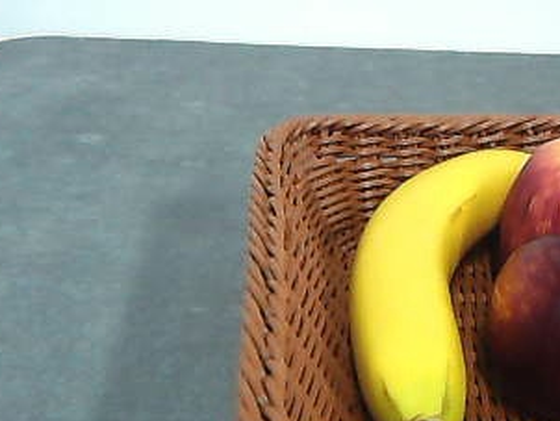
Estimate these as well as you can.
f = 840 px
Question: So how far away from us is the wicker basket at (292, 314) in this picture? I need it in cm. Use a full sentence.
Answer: The camera is separated from the wicker basket at (292, 314) by 26.0 centimetres.

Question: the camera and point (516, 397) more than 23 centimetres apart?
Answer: yes

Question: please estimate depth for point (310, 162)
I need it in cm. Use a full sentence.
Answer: The camera is separated from point (310, 162) by 38.8 centimetres.

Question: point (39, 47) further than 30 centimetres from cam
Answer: yes

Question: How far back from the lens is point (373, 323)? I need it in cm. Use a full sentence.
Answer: The depth of point (373, 323) is 28.5 centimetres.

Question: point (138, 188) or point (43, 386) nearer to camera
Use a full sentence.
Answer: Between point (138, 188) and point (43, 386), the one that comes first in depth is point (43, 386).

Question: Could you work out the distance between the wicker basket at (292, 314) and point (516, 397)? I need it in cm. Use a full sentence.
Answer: Between the wicker basket at (292, 314) and point (516, 397), the distance is 9.7 centimetres.

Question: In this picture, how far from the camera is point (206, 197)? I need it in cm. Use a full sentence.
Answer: Seen from the camera, point (206, 197) lies at a depth of 46.6 centimetres.

